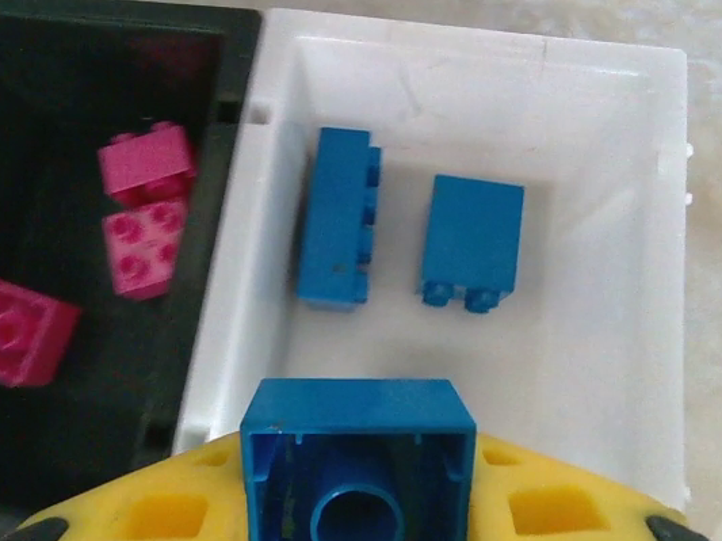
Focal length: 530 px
- the blue lego at pixel (358,452) depth estimate: 0.08 m
- farther from viewpoint the spot at pixel (440,138) vs the spot at pixel (275,465): The spot at pixel (440,138)
- the black container at pixel (42,92) distance to camera: 0.20 m
- estimated depth of the spot at pixel (579,406): 0.17 m
